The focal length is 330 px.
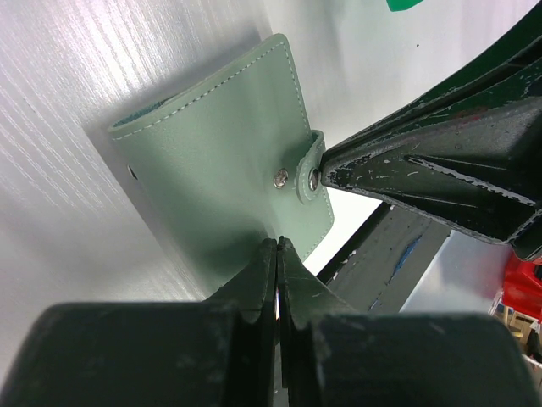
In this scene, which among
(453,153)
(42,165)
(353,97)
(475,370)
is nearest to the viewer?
(475,370)

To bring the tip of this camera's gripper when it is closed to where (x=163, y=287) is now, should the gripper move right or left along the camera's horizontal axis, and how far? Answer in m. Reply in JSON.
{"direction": "left", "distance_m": 0.047}

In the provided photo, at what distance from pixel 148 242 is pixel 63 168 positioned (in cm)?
4.0

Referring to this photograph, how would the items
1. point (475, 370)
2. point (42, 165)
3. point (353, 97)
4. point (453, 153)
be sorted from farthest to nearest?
point (353, 97), point (453, 153), point (42, 165), point (475, 370)

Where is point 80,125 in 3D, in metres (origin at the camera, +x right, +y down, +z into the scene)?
(-0.060, -0.024, 0.101)

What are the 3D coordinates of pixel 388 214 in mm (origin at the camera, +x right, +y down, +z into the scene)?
(88, 8, 259)

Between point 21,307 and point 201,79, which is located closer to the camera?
point 21,307

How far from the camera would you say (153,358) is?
3.1 cm

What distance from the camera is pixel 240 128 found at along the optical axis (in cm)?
12.0

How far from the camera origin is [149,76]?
11.2 cm

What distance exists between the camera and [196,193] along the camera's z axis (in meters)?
0.12

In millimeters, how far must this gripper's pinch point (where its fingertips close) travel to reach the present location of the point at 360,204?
102

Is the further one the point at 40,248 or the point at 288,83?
the point at 288,83

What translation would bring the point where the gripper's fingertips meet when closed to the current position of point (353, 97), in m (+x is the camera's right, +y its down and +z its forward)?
(0.045, -0.082, 0.046)

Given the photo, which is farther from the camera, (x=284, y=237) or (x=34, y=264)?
(x=284, y=237)

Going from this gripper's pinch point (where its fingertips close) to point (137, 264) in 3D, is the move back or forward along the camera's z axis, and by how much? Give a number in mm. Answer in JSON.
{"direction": "back", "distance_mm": 24}

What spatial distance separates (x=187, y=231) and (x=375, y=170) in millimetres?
78

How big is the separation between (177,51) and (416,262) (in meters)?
0.29

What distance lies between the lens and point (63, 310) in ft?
0.11

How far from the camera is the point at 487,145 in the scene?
0.12 m

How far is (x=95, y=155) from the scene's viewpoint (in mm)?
106

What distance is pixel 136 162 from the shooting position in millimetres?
102

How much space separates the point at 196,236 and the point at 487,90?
0.370ft

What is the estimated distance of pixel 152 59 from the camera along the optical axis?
0.11 meters

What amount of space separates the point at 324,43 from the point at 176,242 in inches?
4.81

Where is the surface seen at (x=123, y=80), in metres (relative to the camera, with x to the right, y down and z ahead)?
(-0.049, -0.040, 0.106)

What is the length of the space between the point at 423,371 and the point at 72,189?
109 millimetres
